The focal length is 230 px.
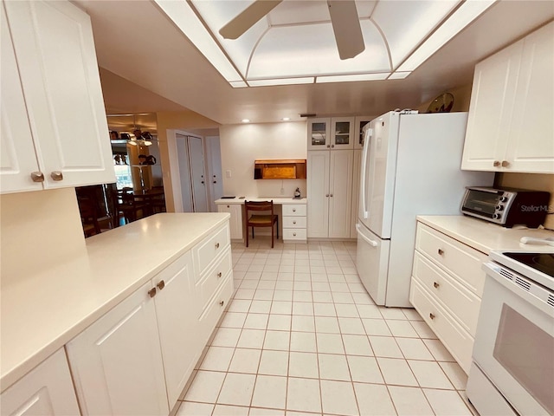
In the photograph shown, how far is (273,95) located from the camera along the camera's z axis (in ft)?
7.84

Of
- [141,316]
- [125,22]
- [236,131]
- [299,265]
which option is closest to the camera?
[141,316]

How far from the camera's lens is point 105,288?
2.86 feet

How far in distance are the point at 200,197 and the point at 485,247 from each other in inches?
212

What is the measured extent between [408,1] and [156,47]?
156 centimetres

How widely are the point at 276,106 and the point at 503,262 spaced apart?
2571 mm

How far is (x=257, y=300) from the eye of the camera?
230cm

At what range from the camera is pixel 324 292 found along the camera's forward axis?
244 centimetres

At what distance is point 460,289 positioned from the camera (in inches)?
55.7

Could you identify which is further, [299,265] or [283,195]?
[283,195]

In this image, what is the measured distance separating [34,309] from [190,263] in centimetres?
70

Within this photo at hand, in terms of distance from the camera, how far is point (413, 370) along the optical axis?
1493 mm

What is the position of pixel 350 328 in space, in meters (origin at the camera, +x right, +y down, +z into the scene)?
(0.61, 1.00, 1.90)

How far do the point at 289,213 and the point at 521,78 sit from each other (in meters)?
2.85

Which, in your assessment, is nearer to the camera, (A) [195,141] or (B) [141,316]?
(B) [141,316]

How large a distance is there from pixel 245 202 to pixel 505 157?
292cm

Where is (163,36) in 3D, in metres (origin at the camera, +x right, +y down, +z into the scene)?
(-0.63, -0.95, 1.26)

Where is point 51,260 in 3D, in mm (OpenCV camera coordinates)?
(-1121, 260, 1128)

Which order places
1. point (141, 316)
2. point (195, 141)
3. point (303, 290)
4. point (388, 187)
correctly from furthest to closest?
point (195, 141) → point (303, 290) → point (388, 187) → point (141, 316)

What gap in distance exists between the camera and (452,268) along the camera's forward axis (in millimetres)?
1486

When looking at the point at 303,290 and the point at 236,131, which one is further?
the point at 236,131

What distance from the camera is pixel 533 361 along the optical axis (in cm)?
92

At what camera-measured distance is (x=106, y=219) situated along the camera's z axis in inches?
200
